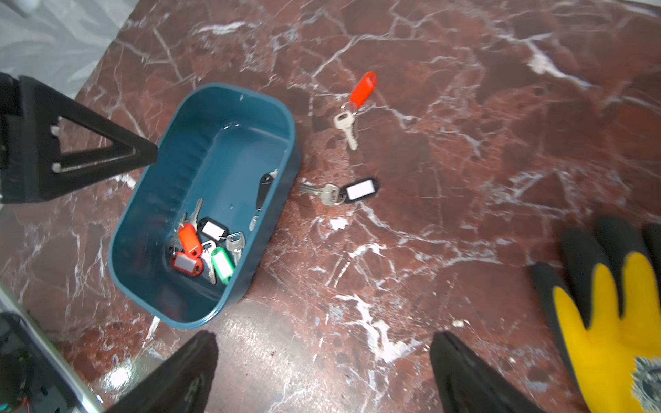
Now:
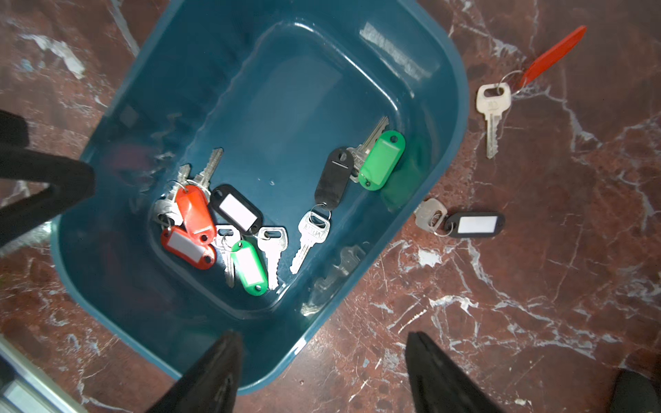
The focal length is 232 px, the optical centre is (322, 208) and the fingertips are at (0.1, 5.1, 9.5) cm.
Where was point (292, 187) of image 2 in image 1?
[242, 206]
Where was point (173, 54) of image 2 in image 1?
[168, 152]
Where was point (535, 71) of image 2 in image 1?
[358, 99]
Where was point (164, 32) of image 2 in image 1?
[162, 144]
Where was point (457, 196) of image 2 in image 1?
[343, 178]
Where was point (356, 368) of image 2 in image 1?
[311, 327]
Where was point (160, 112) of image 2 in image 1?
[166, 185]
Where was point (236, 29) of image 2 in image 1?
[201, 135]
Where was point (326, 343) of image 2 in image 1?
[284, 311]
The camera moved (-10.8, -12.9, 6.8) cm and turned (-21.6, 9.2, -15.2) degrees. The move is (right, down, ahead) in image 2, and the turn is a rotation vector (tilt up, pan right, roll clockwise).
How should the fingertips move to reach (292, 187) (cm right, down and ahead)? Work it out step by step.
Match in image 1: (242, 206)
Lens distortion: small
Corrected for the turn = (242, 206) rotated by (21.6, -9.2, 15.2) degrees = (204, 79)
Shift in y = 79 − 187 = -108 px
Pixels from centre = 79 − 208 = -129 px
Depth = (focal length × move down − pixels from centre × move ahead) ÷ shift = (232 × (-12.9) − (-129) × 6.8) ÷ (-108) = (-2992.8 − (-877.2)) ÷ (-108) = -2115.6 ÷ (-108) = 19.6 cm
Right of the camera ≈ -2.6 cm
Down from the camera ≈ -1.6 cm
From the fingertips = (right, down, depth) − fingertips = (-2.6, -1.6, 19.6) − (0.1, 5.1, 9.5) = (-2.7, -6.7, 10.1) cm
Between the fingers? no
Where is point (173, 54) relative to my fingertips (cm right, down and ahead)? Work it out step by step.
Match in image 1: (168, 152)
Lens distortion: small
Corrected for the turn = (168, 152) rotated by (21.6, -9.2, 15.2) degrees = (100, -40)
Shift in y = -40 − 54 = -94 px
Pixels from centre = -40 − 208 = -248 px
Depth = (focal length × move down − pixels from centre × move ahead) ÷ shift = (232 × (-12.9) − (-248) × 6.8) ÷ (-94) = (-2992.8 − (-1686.4)) ÷ (-94) = -1306.4 ÷ (-94) = 13.9 cm
Right of the camera ≈ -9.0 cm
Down from the camera ≈ -8.6 cm
From the fingertips = (right, down, depth) − fingertips = (-9.0, -8.6, 13.9) − (0.1, 5.1, 9.5) = (-9.1, -13.7, 4.4) cm
Between the fingers? no
